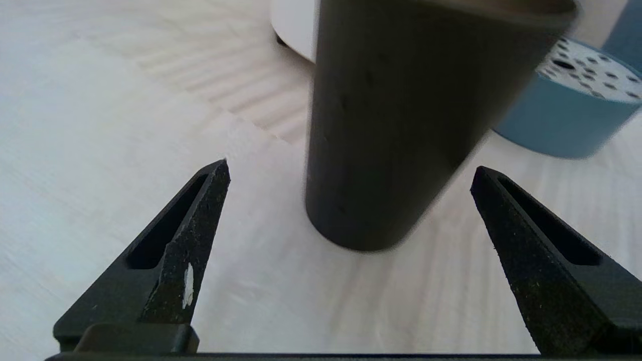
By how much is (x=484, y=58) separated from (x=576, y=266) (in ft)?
0.19

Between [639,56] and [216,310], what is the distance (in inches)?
38.49

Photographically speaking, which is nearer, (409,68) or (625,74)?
(409,68)

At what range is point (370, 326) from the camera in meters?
0.15

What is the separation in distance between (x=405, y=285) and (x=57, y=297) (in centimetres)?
15.9

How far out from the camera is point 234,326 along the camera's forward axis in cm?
14.0

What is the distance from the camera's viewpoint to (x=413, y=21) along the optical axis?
0.274ft

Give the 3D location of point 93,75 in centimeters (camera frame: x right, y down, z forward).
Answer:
(-18.1, -8.3, 25.5)

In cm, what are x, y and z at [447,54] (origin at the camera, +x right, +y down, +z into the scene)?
(3.4, -3.4, 8.7)

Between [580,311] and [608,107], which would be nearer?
[580,311]

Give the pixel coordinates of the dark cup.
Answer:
(402,125)

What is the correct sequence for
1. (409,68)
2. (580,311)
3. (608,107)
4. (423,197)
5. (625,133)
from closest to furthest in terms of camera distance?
1. (580,311)
2. (409,68)
3. (423,197)
4. (608,107)
5. (625,133)

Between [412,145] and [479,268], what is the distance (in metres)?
0.10

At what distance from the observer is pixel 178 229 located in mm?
92

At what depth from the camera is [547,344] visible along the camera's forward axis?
80mm

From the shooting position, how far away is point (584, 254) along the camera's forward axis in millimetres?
85

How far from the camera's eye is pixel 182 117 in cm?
23.4

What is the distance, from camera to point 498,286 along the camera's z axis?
0.562ft
